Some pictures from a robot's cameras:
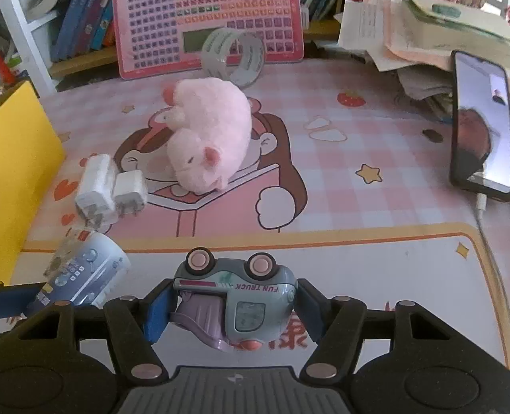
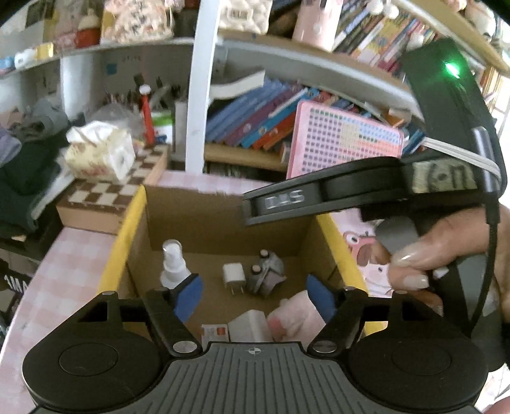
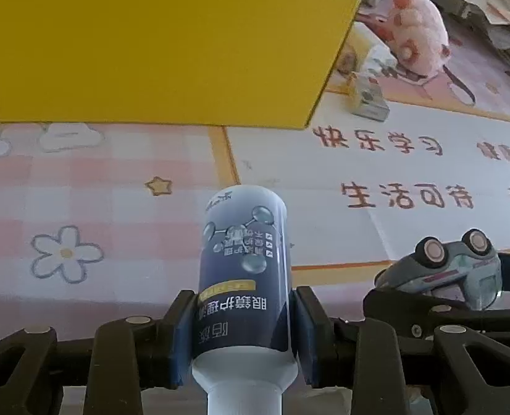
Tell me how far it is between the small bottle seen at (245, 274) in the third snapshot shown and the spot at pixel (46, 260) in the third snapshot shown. 142mm
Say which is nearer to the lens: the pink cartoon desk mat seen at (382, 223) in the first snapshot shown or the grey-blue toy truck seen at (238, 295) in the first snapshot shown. the grey-blue toy truck
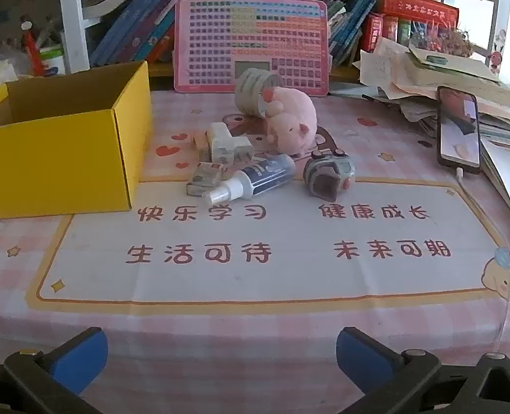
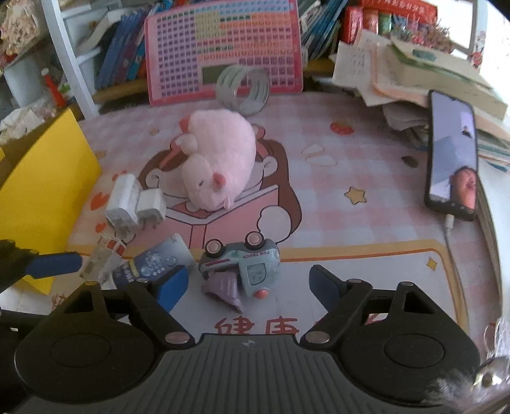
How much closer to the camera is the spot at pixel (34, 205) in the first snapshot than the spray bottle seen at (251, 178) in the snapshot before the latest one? 135mm
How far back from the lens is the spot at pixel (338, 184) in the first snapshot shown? 260mm
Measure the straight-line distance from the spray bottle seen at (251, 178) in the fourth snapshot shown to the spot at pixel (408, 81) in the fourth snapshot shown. 410mm
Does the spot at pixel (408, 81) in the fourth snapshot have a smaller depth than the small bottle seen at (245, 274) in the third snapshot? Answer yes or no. no
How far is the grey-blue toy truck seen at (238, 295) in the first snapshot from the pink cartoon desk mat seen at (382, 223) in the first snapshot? 159mm
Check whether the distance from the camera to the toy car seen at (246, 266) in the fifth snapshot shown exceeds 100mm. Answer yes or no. yes
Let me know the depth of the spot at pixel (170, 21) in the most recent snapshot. 352mm
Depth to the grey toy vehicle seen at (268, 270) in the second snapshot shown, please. 305mm
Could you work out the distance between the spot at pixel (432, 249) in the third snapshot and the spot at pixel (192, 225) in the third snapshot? 143mm
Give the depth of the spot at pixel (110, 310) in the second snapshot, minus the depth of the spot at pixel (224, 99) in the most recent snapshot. -261mm
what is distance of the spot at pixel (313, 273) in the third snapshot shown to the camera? 275mm
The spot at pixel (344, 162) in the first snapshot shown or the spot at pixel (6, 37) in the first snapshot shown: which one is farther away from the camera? the spot at pixel (6, 37) in the first snapshot shown
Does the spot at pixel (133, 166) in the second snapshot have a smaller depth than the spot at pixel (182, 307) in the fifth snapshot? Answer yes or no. no
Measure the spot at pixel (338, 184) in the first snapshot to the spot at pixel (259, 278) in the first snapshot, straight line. 166mm
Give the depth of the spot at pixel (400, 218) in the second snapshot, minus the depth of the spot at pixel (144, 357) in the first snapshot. 49mm
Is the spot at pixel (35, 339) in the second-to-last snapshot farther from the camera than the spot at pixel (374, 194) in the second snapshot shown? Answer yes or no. yes
